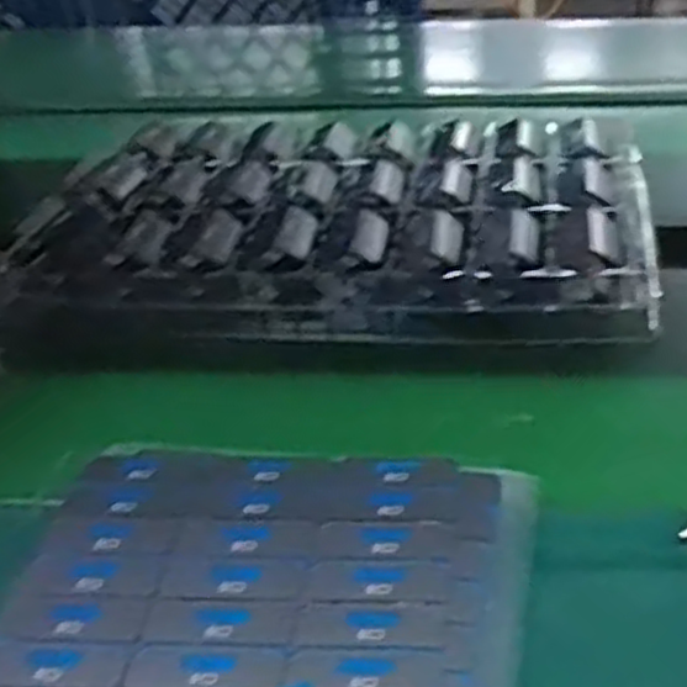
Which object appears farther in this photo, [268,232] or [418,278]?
[268,232]

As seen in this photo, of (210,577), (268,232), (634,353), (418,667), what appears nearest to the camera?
(418,667)

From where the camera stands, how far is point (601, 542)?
1.539 ft

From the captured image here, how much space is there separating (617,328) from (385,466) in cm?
23.7

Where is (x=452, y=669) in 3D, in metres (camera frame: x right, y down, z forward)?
(0.050, 0.152, 0.407)

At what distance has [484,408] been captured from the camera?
1.934 feet

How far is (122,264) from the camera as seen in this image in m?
0.720

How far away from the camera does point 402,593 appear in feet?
1.463

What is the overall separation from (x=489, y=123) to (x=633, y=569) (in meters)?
0.526

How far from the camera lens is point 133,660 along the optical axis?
1.442 feet

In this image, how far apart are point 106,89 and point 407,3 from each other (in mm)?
474

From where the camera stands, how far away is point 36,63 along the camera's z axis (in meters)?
1.362

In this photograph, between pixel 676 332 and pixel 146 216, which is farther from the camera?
pixel 146 216

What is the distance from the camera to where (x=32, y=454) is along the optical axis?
1.931 ft

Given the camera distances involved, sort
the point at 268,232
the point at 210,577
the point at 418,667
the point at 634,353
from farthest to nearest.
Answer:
the point at 268,232
the point at 634,353
the point at 210,577
the point at 418,667

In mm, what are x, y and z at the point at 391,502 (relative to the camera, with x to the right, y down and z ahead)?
(27, 88, 494)

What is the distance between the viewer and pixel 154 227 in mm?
752

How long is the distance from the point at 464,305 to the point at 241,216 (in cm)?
19.9

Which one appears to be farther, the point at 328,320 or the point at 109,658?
the point at 328,320

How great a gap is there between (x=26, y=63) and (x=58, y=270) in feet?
2.348

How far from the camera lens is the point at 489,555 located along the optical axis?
459mm

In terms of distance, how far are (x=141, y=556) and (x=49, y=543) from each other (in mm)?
51

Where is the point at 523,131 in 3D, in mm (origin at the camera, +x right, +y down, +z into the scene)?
(169, -197, 834)
